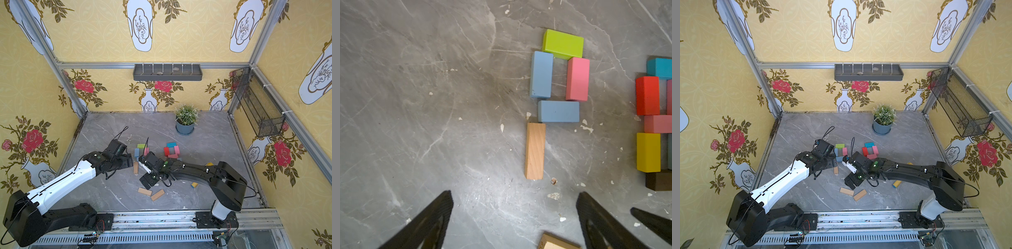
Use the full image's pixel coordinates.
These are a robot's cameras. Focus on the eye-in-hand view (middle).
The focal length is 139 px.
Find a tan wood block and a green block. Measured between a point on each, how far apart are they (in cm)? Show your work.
Tan wood block: pixel (535, 150), depth: about 19.9 cm
Green block: pixel (563, 44), depth: about 20.7 cm
Difference in the image plane: about 15.3 cm
Depth difference = 20.7 - 19.9 = 0.8 cm
Distance = sqrt(difference in the image plane^2 + depth difference^2) = sqrt(15.3^2 + 0.8^2) = 15.3 cm
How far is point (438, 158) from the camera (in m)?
0.192
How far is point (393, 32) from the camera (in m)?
0.185
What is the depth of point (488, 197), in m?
0.202
